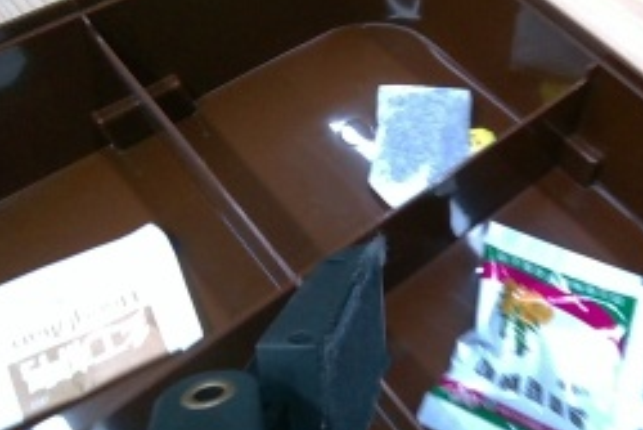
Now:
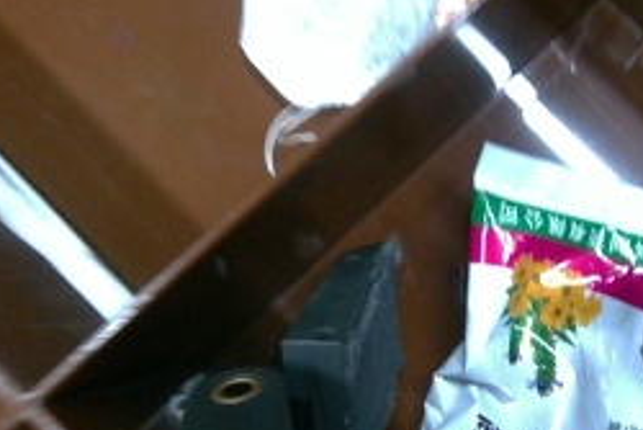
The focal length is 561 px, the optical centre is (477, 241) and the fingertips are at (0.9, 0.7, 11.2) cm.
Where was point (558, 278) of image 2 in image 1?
[529, 295]
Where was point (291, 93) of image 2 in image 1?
[390, 203]
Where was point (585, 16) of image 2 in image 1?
[545, 176]
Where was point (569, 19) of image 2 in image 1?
[537, 176]
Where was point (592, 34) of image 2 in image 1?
[551, 186]
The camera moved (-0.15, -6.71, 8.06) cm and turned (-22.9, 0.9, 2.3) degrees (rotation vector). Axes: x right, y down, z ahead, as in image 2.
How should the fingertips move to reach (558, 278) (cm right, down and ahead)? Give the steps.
Same point in image 1: (529, 295)
Lens distortion: small
Corrected for the turn = (529, 295) rotated by (22.9, -0.9, -2.3) degrees = (520, 63)
Shift in y = 63 - 278 = -215 px
Pixels from centre = 63 - 241 = -178 px
Depth = (focal length × move down - pixels from centre × move ahead) / shift = (561 × (-6.71) - (-178) × 8.06) / (-215) = (-3764.31 - (-1434.68)) / (-215) = -2329.63 / (-215) = 10.8 cm
Right of the camera = (x - centre x) × depth / focal length = (558 - 477) × 10.8 / 561 = 1.6 cm
Down from the camera = (y - centre y) × depth / focal length = (278 - 241) × 10.8 / 561 = 0.7 cm
Offset = (right, down, depth) - fingertips = (1.6, 0.7, 10.8) - (0.9, 0.7, 11.2) = (0.7, 0.0, -0.4) cm
Would the fingertips close on that exact spot? yes
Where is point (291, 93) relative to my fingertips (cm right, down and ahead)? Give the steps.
Same point in image 1: (390, 203)
Lens distortion: small
Corrected for the turn = (390, 203) rotated by (22.9, -0.9, -2.3) degrees = (364, -38)
Shift in y = -38 - 93 = -131 px
Pixels from centre = -38 - 241 = -279 px
Depth = (focal length × move down - pixels from centre × move ahead) / shift = (561 × (-6.71) - (-279) × 8.06) / (-131) = (-3764.31 - (-2248.74)) / (-131) = -1515.57 / (-131) = 11.6 cm
Right of the camera = (x - centre x) × depth / focal length = (291 - 477) × 11.6 / 561 = -3.8 cm
Down from the camera = (y - centre y) × depth / focal length = (93 - 241) × 11.6 / 561 = -3.1 cm
Offset = (right, down, depth) - fingertips = (-3.8, -3.1, 11.6) - (0.9, 0.7, 11.2) = (-4.7, -3.8, 0.4) cm
Would the fingertips close on that exact spot? no
